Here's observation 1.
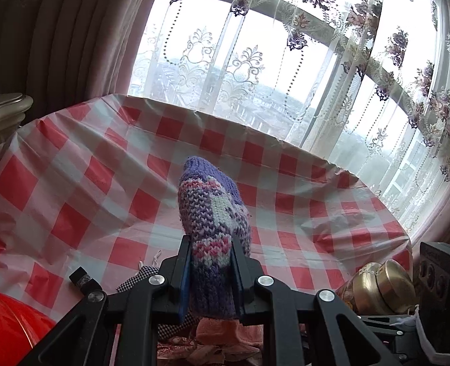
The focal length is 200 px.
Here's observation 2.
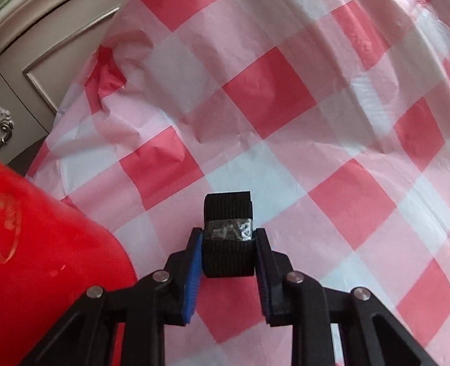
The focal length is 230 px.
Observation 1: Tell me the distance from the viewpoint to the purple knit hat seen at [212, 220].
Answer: approximately 114 millimeters
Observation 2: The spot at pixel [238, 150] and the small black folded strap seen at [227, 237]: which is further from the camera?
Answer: the spot at pixel [238, 150]
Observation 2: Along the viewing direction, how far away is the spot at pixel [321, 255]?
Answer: approximately 136 millimeters
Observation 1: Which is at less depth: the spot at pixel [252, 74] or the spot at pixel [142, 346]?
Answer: the spot at pixel [142, 346]
